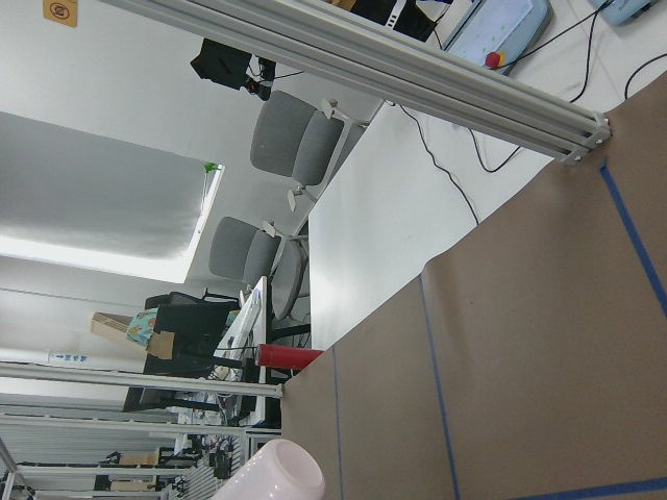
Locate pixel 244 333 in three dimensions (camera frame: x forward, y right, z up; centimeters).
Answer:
(242.8, -45.5, -43.1)

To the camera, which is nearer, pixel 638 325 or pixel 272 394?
pixel 638 325

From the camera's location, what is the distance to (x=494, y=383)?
0.689 m

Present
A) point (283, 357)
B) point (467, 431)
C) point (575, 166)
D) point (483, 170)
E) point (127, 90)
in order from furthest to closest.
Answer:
point (127, 90), point (283, 357), point (483, 170), point (467, 431), point (575, 166)

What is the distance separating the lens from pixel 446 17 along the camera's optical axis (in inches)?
46.77

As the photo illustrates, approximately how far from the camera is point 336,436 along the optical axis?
1118 millimetres

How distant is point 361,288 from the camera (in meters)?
1.366

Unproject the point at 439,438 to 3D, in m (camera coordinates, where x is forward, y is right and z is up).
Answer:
(0.780, 0.169, -0.307)

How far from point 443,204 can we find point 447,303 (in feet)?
1.043

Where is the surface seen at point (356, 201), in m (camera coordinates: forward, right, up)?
(1.503, 0.069, 0.146)

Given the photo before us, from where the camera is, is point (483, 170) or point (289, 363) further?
point (289, 363)

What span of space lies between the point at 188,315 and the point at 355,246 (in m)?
1.083

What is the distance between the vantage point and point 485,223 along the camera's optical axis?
0.767 m

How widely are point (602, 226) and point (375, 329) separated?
1.819ft

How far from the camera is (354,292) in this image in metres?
1.405

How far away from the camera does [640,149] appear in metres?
0.545

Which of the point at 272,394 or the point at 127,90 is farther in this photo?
the point at 127,90

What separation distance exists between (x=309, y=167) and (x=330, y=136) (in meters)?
0.202

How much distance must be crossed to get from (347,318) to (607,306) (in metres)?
0.922

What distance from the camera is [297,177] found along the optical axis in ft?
8.619

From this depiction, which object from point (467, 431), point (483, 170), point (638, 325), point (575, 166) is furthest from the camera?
point (483, 170)

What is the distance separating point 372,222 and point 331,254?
283 millimetres

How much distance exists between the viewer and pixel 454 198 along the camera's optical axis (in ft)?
3.387
